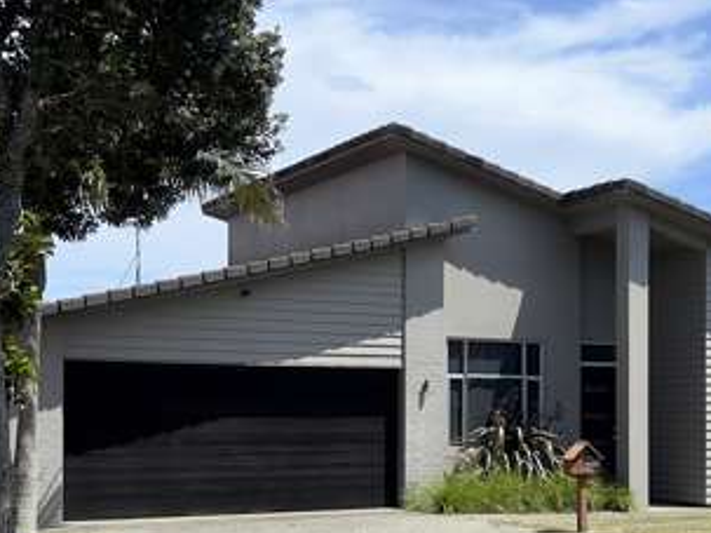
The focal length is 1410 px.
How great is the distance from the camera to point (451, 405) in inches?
851

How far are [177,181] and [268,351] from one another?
21.7 feet

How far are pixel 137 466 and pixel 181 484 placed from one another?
689 millimetres

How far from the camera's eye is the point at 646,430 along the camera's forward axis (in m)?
21.3

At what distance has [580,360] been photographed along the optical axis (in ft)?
74.7

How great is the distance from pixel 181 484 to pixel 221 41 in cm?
949

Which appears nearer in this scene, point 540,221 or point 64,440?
point 64,440

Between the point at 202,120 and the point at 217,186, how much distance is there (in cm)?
155

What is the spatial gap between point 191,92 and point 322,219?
12723 mm

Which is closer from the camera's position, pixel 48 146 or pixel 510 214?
pixel 48 146

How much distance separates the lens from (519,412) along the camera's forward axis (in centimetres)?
2207

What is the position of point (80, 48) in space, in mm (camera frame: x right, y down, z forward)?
(-2205, -1758, 11459)

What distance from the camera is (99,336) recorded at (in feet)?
62.0

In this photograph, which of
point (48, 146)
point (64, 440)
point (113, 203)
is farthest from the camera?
point (64, 440)

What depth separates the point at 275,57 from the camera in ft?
39.8

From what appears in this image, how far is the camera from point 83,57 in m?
11.4

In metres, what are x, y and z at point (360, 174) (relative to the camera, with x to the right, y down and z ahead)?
(0.08, -1.52, 23.43)

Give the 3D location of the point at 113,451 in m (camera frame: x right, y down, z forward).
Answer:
(-3.20, 2.46, 19.03)

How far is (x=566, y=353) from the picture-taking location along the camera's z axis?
22658 mm

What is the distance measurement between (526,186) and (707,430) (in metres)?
4.78

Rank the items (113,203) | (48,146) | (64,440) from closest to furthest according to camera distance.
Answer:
(48,146)
(113,203)
(64,440)

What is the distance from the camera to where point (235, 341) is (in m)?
19.8
